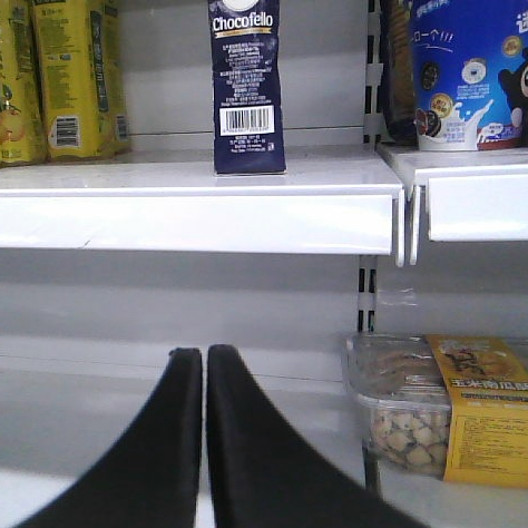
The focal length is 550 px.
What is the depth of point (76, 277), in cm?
71.3
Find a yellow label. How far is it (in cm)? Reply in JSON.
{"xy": [500, 409], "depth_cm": 44.8}
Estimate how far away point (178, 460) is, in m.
0.074
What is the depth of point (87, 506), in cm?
6.2
